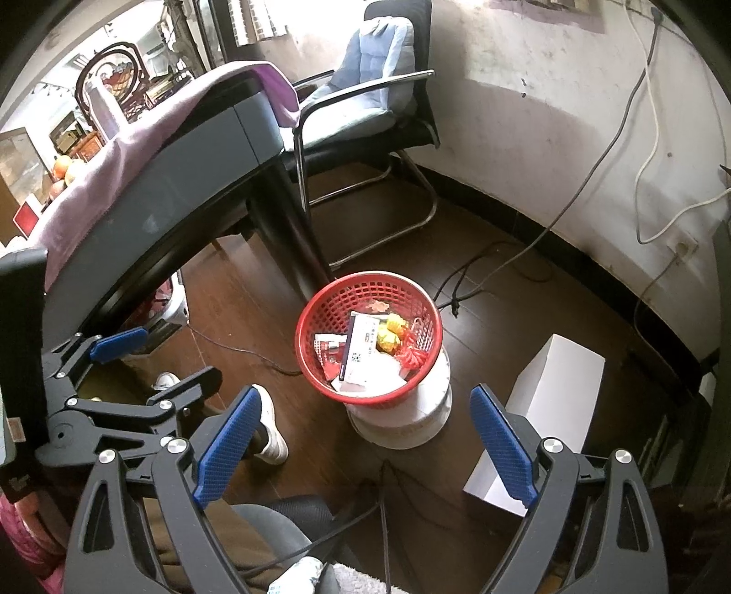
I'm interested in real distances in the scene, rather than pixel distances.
straight-line distance the point at column 162, row 318 to the point at column 299, row 544:
67cm.
the point at column 532, row 511 z-depth:
5cm.
camera depth of the point at column 298, row 470:
69cm.
distance camera to the point at column 162, row 318:
62cm.
farther from lens, the point at column 354, row 381 or the point at column 330, row 217:
The point at column 330, row 217.
the point at column 299, row 544 observed depth:
21cm.
range to the point at column 462, row 518:
56cm.
the point at column 462, row 518 / the point at column 354, row 381 distance:
55cm.
